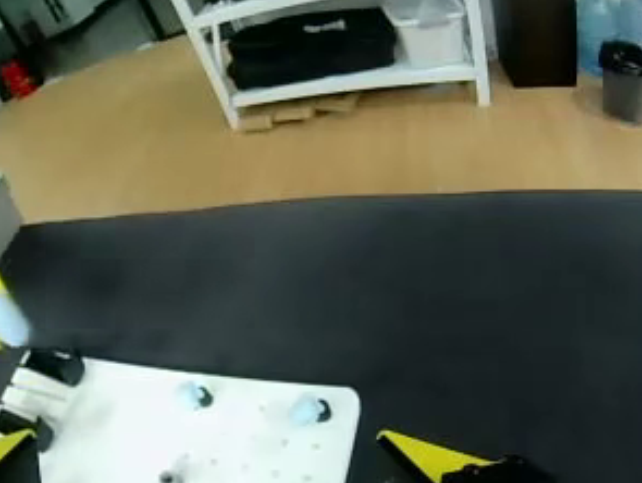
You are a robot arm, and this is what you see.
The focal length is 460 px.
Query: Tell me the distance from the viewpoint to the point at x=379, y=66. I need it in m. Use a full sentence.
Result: From the lens, the point at x=379, y=66 is about 1.87 metres away.
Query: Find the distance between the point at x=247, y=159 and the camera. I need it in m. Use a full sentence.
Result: Looking through the camera, the point at x=247, y=159 is about 1.88 metres away.
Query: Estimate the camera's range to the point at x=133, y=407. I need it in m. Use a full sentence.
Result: The estimated depth of the point at x=133, y=407 from the camera is 0.29 metres.
